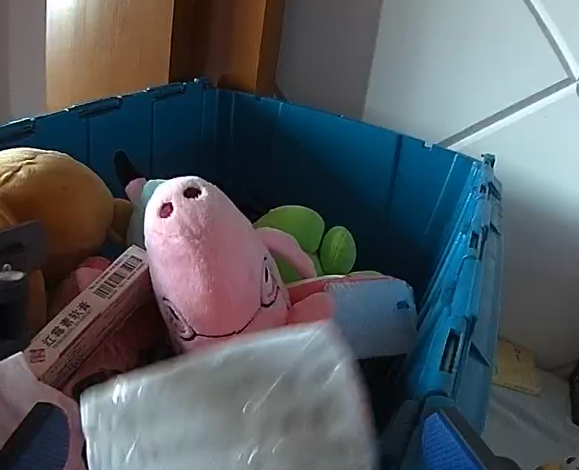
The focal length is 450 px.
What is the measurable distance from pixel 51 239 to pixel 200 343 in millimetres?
128

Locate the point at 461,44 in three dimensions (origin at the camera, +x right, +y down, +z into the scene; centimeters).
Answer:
(24.3, -26.9, 55.7)

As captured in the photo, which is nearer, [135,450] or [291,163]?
[135,450]

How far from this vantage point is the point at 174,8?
557 millimetres

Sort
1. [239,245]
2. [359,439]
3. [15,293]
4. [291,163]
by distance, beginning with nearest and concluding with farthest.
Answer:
[15,293] < [359,439] < [239,245] < [291,163]

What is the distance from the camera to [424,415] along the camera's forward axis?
135 millimetres

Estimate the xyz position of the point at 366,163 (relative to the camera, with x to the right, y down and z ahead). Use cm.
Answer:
(9.6, -9.0, 55.3)

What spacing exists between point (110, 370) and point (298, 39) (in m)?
0.592

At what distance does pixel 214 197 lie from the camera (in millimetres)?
195

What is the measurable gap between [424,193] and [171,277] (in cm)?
41.0

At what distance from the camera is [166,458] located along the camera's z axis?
0.120 meters

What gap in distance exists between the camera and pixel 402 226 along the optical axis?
1.834ft

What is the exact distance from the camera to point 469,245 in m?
0.256

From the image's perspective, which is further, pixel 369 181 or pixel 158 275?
pixel 369 181

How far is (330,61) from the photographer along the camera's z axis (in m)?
0.647

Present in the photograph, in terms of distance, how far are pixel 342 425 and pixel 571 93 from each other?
0.599m

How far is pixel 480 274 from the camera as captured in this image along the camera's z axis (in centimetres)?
22.9

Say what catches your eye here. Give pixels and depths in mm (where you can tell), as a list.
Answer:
- ribbed blue plastic crate (449,256)
- pink plush pig (206,264): 188 mm
